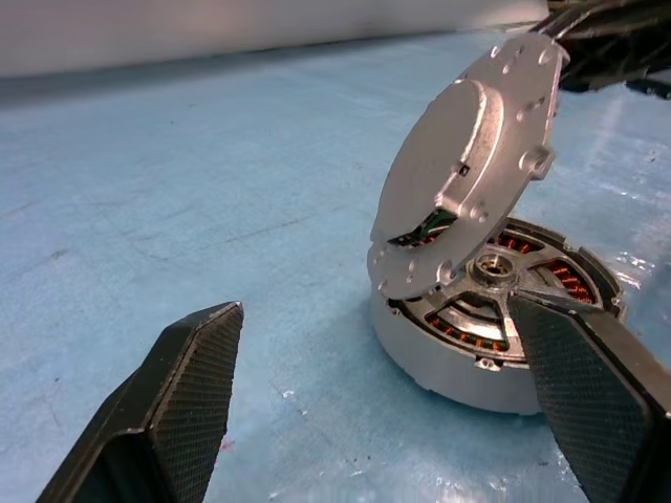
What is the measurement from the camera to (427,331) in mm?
136

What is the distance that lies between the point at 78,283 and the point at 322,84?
34.8cm

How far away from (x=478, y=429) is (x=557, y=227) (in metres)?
0.15

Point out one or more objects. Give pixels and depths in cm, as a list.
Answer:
- lid (461, 178): 11.2 cm

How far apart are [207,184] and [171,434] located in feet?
0.70

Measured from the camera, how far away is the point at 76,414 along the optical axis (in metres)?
0.14

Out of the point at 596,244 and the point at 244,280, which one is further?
the point at 596,244

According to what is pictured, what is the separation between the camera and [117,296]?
17.8 centimetres

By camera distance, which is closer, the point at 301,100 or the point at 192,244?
the point at 192,244

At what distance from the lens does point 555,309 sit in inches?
3.33

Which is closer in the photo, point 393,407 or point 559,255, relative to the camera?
point 393,407

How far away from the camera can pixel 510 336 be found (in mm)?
136

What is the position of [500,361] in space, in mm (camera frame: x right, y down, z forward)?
(50, 33, 126)

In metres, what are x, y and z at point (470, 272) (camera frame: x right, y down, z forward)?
(0.050, 0.007, 0.155)

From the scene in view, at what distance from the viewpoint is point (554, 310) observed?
0.08 metres

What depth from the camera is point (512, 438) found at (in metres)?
0.14

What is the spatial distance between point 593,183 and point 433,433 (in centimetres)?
23.6

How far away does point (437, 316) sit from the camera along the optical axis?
145 millimetres
